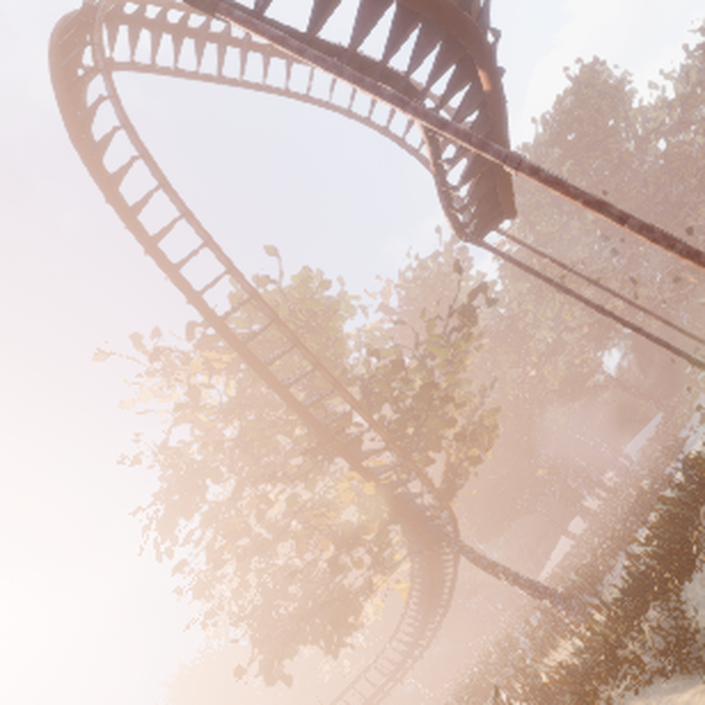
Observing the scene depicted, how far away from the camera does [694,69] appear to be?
229ft

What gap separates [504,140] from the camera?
49.4ft

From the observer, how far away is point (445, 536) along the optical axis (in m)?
28.3

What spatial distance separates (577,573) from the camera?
116 ft

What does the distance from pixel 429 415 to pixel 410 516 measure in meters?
3.73

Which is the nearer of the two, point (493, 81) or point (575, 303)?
point (493, 81)

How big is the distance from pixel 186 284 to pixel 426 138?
966 centimetres

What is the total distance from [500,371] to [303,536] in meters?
51.6

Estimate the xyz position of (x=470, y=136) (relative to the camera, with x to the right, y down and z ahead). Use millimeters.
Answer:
(1280, -2144, 7910)

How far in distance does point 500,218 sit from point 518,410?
46.1m

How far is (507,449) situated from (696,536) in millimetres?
52455

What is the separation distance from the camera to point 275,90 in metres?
30.3

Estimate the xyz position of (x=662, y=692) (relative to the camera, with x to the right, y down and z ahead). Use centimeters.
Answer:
(535, 585, 1124)

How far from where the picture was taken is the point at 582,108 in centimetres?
7026

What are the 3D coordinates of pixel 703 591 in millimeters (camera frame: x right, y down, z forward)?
(6414, 4353, 12075)

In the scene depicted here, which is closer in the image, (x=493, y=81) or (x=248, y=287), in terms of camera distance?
(x=493, y=81)

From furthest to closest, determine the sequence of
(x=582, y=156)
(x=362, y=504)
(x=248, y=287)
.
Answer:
(x=582, y=156)
(x=362, y=504)
(x=248, y=287)

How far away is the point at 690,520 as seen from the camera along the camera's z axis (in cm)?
1502

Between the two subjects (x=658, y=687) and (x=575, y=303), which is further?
(x=575, y=303)

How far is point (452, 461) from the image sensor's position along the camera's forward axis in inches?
1318

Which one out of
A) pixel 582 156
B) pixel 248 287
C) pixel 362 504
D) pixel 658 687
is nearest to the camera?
pixel 658 687

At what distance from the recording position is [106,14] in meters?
25.7

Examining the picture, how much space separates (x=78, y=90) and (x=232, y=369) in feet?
35.0
